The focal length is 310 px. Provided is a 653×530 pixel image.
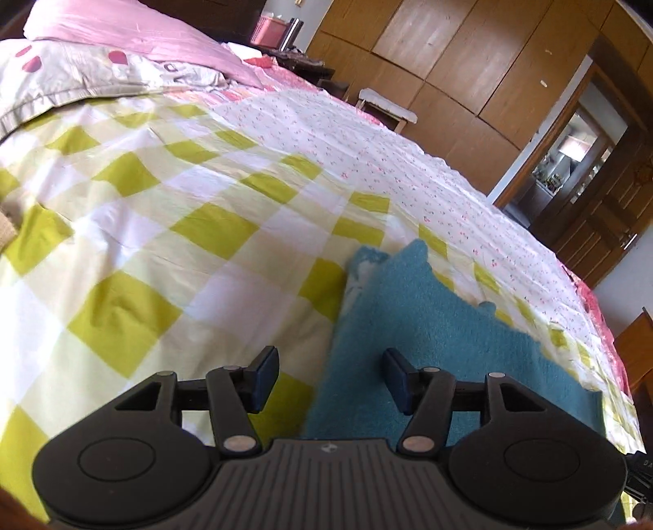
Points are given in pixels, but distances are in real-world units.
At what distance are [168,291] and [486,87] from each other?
2.199 meters

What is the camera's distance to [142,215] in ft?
0.659

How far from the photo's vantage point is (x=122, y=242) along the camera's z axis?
17.3 centimetres

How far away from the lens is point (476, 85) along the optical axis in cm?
152.0

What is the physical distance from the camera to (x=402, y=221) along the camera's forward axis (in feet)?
1.318

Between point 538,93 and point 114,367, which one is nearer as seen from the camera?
point 114,367

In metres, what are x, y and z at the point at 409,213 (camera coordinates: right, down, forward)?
(0.130, -0.112, 0.462)

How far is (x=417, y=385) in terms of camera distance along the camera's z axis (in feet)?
0.334

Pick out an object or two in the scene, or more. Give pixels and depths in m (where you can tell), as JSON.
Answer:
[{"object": "smooth green-and-white checked bedsheet", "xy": [163, 228], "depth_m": 0.202}, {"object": "fuzzy teal knit garment", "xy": [441, 326]}]

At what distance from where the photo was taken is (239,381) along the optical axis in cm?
10.0

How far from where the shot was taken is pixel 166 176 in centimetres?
25.3

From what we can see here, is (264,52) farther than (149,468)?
Yes

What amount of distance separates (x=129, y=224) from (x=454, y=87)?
6.971ft

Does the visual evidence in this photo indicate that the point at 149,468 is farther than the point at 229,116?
No

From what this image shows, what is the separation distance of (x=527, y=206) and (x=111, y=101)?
18.342 feet

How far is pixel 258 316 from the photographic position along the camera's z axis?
18.7 centimetres

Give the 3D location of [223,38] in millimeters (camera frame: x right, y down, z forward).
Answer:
(-385, -908, 800)

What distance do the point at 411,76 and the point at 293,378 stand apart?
212.8cm
